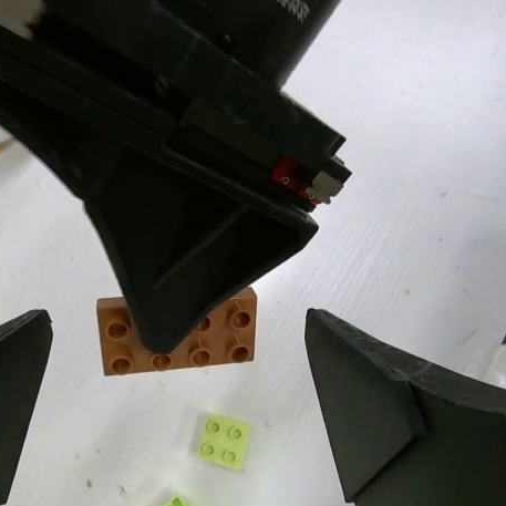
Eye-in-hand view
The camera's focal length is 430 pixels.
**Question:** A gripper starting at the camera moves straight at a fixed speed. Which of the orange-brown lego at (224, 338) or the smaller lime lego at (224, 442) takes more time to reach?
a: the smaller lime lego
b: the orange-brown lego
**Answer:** a

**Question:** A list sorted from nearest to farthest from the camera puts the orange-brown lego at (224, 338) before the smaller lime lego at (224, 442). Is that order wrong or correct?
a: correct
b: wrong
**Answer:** a

